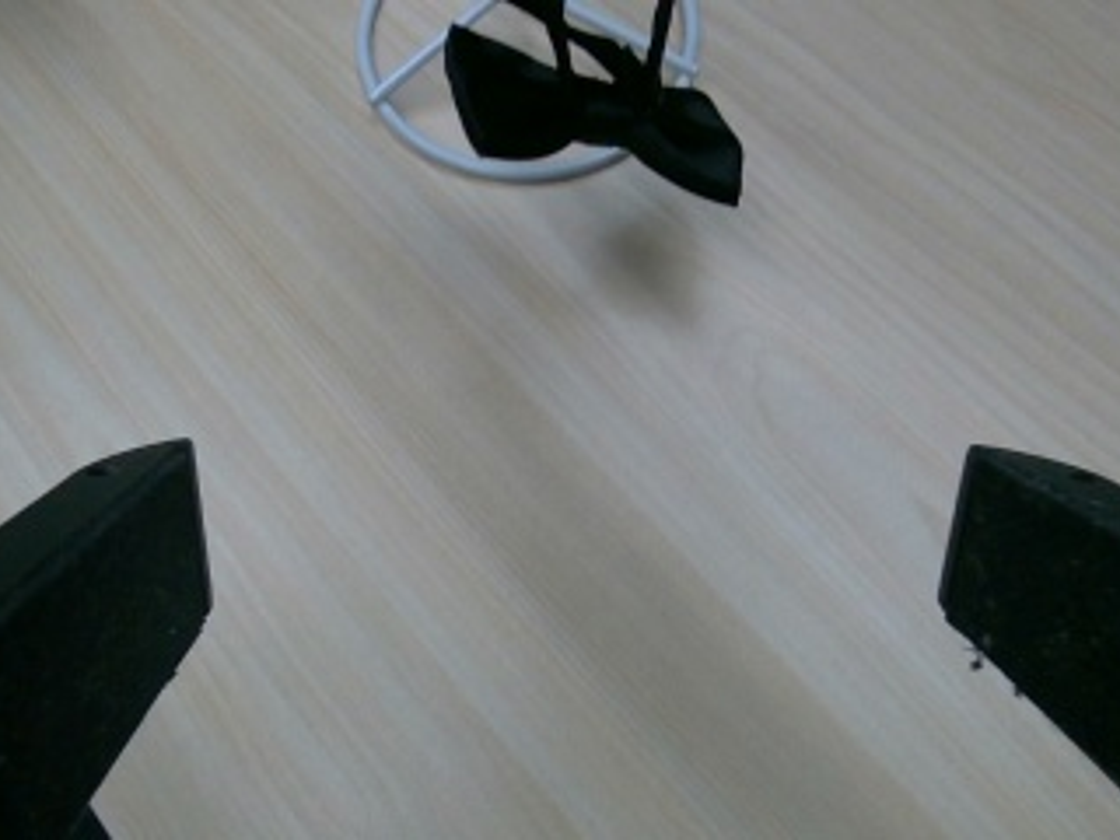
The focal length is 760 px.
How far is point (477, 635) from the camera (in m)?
0.239
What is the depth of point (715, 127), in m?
0.225
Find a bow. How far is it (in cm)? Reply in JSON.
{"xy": [537, 110], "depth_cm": 21.8}
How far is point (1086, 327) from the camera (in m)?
0.259
